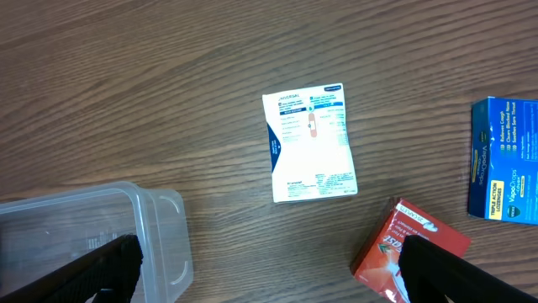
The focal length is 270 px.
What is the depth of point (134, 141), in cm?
33.5
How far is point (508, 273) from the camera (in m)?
0.260
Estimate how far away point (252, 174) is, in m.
0.309
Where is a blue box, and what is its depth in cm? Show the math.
Pixel: (503, 188)
Endpoints: (503, 98), (503, 220)
Size in the image = 220 - 98 = 122 px
Actual size ~ 11.1 cm
Depth = focal length * actual size / size in the image = 270 * 11.1 / 122 = 24.6 cm
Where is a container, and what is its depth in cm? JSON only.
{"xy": [59, 225], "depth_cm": 34.0}
